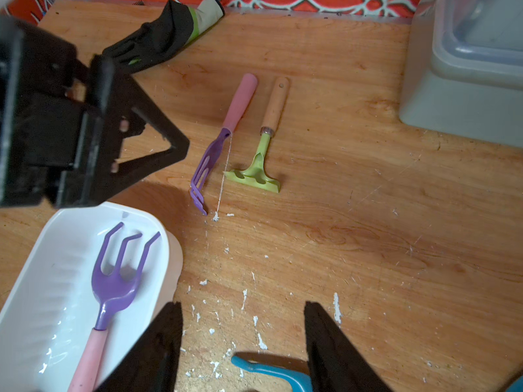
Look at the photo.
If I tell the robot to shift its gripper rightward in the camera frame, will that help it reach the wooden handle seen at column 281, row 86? yes
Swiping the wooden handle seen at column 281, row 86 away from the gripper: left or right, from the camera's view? right
